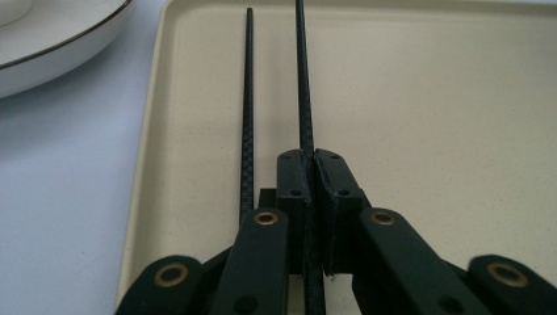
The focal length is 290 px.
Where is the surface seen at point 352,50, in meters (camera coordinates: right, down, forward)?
(0.051, -0.072, 0.190)

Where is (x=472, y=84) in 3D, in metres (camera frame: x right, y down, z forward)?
(0.126, -0.047, 0.182)

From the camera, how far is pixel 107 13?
166mm

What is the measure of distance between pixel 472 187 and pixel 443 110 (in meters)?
0.05

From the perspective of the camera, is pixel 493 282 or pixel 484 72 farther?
pixel 484 72

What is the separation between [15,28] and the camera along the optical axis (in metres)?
0.15

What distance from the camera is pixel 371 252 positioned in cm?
6.3

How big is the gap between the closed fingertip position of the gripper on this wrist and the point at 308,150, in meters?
0.01

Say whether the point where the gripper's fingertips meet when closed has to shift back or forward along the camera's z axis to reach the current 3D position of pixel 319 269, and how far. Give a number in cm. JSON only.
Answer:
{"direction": "back", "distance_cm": 3.3}

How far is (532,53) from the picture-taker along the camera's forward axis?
0.715ft

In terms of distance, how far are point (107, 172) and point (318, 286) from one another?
0.311ft

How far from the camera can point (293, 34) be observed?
0.19 metres

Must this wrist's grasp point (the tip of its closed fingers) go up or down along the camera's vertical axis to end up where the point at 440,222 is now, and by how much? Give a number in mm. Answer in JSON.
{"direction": "down", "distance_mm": 21}

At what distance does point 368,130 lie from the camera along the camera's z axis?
0.14m

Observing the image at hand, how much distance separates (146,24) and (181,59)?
49 millimetres

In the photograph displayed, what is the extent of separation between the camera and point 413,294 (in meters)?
0.05

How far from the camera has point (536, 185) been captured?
0.14 meters

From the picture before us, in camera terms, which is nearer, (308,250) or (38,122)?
(308,250)

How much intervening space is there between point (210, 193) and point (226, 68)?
0.268 ft

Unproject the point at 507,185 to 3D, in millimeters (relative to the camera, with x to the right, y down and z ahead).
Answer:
(109, 14, 133)

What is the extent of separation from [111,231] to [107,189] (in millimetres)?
19

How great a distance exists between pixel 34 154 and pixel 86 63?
62 millimetres

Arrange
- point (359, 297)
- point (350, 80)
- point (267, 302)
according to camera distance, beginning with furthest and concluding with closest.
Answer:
point (350, 80)
point (359, 297)
point (267, 302)

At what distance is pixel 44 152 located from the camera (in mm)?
118

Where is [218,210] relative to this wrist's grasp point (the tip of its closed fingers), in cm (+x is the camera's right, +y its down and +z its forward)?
(-3.3, 1.4, -0.5)

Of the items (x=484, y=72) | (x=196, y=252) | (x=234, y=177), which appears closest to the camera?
(x=196, y=252)

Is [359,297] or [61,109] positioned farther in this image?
[61,109]
